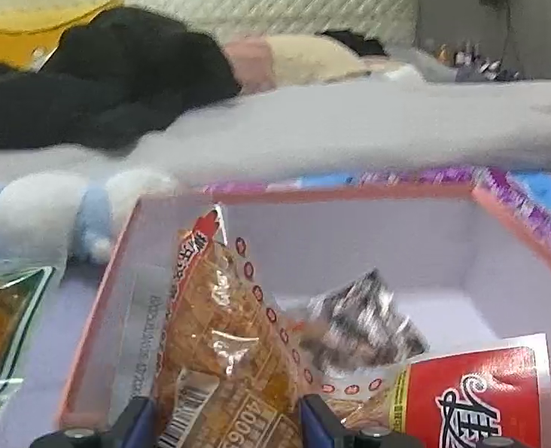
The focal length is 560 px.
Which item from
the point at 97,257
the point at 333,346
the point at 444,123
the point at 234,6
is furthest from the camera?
the point at 234,6

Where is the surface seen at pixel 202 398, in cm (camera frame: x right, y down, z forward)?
(-1.7, 4.2, 13.0)

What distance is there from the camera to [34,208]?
1.872ft

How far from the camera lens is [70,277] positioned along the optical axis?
0.595 meters

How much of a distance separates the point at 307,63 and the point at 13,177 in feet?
2.582

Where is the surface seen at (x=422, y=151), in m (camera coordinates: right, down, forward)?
(0.225, -0.112, 0.831)

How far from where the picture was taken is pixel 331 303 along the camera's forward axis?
448mm

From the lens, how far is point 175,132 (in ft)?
3.120

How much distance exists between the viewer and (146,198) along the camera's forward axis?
1.680 ft

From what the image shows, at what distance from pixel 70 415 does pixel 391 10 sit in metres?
2.092

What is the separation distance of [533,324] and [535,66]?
187.2cm

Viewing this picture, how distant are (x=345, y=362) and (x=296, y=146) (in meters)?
0.460

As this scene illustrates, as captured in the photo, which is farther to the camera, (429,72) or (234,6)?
(234,6)

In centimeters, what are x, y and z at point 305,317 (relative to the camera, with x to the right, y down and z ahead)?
(2.3, 7.2, 42.9)

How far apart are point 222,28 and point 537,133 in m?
1.347

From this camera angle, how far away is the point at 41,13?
178.9 centimetres

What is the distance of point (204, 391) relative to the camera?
131 millimetres

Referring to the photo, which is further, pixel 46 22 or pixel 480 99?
pixel 46 22

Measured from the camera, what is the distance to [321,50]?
53.29 inches

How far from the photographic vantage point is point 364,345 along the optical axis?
420 mm

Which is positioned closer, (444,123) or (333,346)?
(333,346)

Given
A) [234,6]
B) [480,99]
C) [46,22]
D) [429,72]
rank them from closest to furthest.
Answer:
[480,99]
[429,72]
[46,22]
[234,6]

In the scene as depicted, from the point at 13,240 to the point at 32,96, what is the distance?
412mm
